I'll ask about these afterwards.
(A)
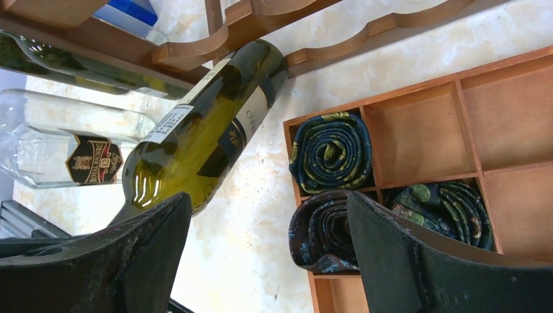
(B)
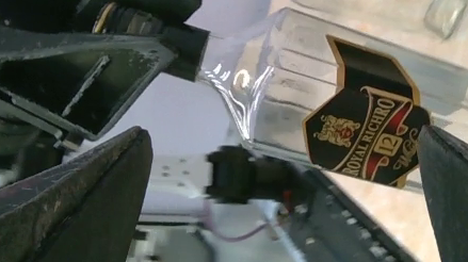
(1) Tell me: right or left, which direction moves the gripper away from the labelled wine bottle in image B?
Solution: left
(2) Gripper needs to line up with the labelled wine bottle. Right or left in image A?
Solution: left
